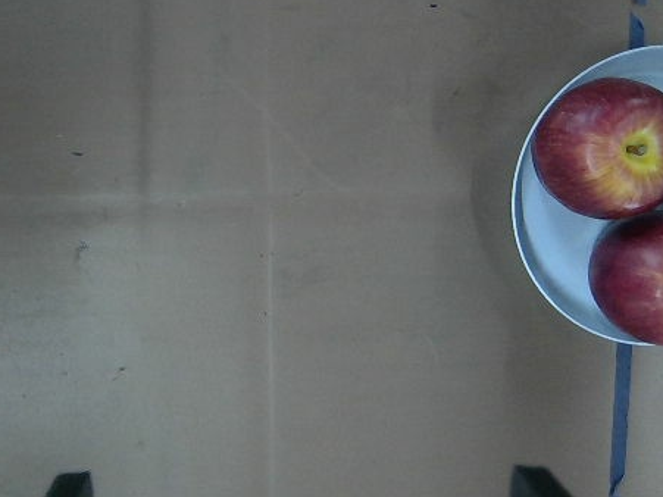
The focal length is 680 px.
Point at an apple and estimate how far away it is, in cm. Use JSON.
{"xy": [612, 144], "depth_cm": 35.9}
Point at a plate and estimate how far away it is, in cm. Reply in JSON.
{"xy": [556, 238], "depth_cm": 42.5}
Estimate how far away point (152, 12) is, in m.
0.42
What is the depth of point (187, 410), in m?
0.45
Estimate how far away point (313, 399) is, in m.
0.45
